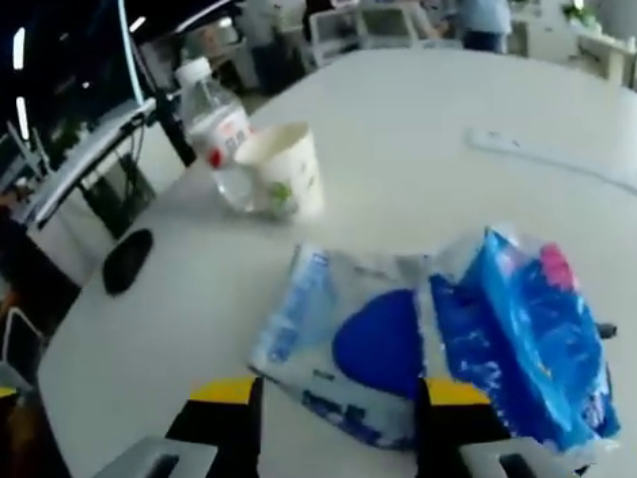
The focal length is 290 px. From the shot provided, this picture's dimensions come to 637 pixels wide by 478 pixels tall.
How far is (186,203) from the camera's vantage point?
0.39 m

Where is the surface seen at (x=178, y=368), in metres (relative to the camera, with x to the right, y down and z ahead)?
(-0.121, 0.109, 0.206)

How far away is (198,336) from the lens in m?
0.22

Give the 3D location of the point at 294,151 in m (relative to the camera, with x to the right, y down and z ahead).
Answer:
(-0.021, -0.073, 0.232)

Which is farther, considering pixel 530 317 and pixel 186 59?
pixel 186 59

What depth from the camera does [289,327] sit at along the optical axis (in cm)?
19.6

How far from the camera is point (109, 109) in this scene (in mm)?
431

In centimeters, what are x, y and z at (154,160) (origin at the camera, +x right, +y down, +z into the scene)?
(-102.7, -49.4, 153.4)

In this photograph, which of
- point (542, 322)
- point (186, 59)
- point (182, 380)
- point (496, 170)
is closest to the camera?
point (542, 322)

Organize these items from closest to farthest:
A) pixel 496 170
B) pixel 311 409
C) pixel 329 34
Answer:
1. pixel 311 409
2. pixel 496 170
3. pixel 329 34

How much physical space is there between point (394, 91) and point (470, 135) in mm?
213

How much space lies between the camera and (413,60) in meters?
0.61

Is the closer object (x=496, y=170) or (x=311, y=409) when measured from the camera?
(x=311, y=409)

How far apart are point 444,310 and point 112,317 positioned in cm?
35.3

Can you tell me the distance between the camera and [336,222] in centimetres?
27.1

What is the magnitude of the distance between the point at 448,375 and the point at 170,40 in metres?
5.51

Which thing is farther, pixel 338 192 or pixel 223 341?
pixel 338 192

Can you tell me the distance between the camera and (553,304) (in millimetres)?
116

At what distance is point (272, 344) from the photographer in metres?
0.19

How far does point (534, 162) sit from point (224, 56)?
4.41m

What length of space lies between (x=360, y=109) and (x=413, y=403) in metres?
0.43

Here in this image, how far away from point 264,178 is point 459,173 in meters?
0.20

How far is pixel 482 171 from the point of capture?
264mm
